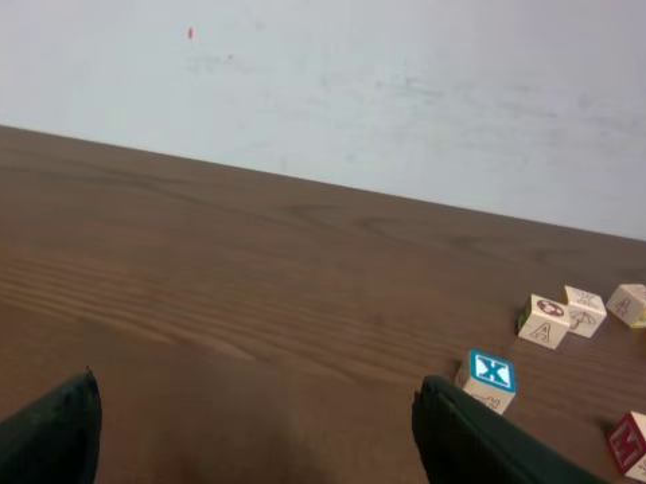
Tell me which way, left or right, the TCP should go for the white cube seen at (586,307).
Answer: That's right.
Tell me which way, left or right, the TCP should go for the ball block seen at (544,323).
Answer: That's right.
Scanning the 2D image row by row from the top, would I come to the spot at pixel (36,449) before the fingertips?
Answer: No.
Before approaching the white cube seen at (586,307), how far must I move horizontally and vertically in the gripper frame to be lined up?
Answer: It's 28.6 cm right and 14.4 cm down.
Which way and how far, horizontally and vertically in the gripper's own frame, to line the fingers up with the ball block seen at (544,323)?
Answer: It's 23.9 cm right and 14.8 cm down.
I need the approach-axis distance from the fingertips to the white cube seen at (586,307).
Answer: 24.5 cm from the fingertips.
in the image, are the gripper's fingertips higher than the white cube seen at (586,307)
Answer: No.
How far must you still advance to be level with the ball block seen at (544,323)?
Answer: The ball block seen at (544,323): 22.6 cm.
